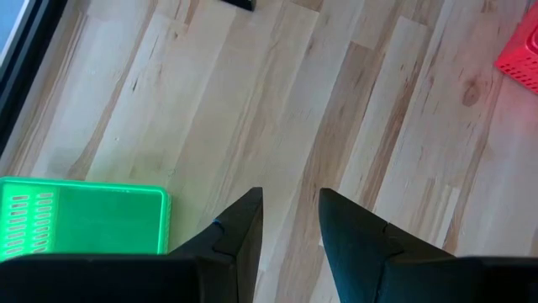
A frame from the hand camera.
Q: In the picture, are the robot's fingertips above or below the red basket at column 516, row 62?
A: below
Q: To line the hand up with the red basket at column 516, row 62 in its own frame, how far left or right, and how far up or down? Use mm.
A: right: 249 millimetres and up: 49 millimetres
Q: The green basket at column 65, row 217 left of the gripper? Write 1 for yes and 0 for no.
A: 1
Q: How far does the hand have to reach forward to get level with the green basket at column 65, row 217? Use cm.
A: 15.7 centimetres
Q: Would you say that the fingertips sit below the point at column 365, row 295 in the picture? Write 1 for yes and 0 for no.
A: 0
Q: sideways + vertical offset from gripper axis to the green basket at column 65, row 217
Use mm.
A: left: 236 millimetres and down: 111 millimetres
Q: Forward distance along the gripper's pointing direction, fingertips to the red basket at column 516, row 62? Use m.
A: 0.206 metres
